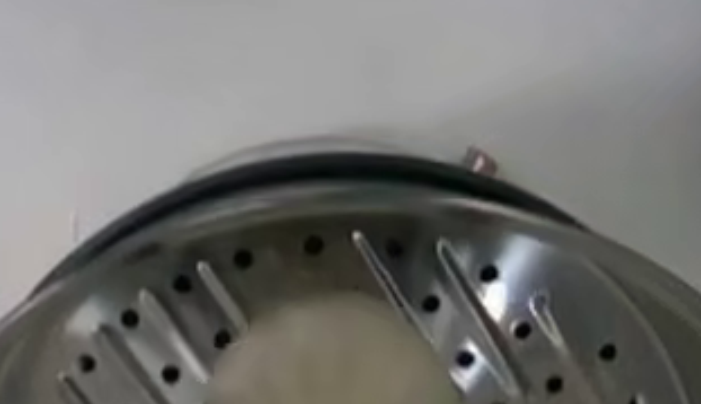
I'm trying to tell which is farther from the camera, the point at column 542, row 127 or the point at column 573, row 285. The point at column 542, row 127.
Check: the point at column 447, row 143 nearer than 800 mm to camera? Yes.
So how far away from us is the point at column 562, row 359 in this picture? 274 mm.
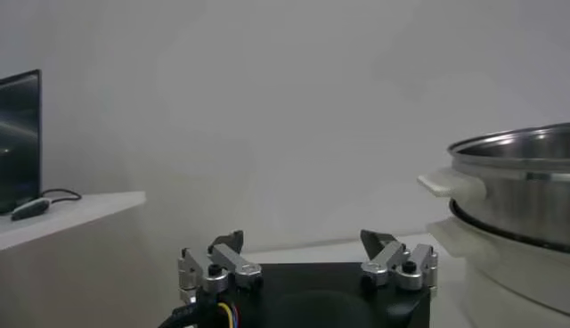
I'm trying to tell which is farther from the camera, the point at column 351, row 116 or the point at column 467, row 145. The point at column 351, row 116.
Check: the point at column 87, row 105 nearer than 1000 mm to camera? Yes.
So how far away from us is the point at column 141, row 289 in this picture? 769 mm.
